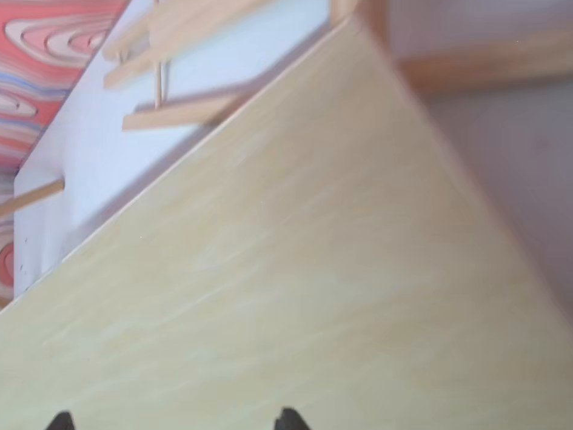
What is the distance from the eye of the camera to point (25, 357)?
25.1 cm

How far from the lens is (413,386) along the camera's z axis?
0.151m

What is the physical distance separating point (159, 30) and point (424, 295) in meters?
0.309

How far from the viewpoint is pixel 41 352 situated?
0.800ft

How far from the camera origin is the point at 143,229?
214 millimetres

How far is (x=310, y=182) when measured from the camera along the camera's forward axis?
0.174 m

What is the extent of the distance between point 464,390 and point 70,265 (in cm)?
21.4

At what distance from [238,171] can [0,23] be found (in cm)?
47.6

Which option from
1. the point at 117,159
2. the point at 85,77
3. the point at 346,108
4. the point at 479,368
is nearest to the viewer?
the point at 479,368

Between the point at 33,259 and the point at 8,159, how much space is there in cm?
27.7

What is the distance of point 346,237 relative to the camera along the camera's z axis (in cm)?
16.5

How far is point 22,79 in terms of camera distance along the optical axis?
0.545 metres

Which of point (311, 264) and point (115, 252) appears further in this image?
point (115, 252)

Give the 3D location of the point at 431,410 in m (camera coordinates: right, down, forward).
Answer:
(0.043, 0.058, 0.149)

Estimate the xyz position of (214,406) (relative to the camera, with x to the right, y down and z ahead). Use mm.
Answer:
(-33, 79, 182)

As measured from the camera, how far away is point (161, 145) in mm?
362

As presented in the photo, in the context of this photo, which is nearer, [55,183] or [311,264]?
[311,264]

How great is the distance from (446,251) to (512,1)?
10.2 centimetres

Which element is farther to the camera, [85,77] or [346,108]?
[85,77]

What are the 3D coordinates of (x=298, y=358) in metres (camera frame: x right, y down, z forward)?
(0.003, 0.052, 0.168)

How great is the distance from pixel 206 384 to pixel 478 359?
4.15 inches

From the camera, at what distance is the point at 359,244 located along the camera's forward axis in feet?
0.534

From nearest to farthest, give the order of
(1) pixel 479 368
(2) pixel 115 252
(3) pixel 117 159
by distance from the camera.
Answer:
(1) pixel 479 368
(2) pixel 115 252
(3) pixel 117 159
